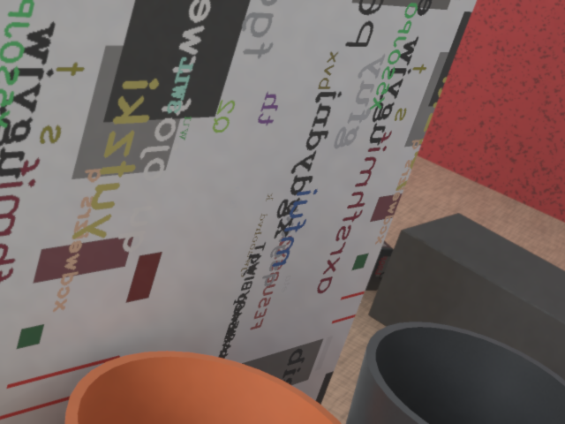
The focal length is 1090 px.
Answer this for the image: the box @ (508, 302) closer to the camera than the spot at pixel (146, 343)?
No
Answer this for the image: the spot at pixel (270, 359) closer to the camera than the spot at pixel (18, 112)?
No
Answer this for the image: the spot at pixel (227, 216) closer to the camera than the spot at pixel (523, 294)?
Yes
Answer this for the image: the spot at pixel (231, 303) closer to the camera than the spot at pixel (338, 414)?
Yes
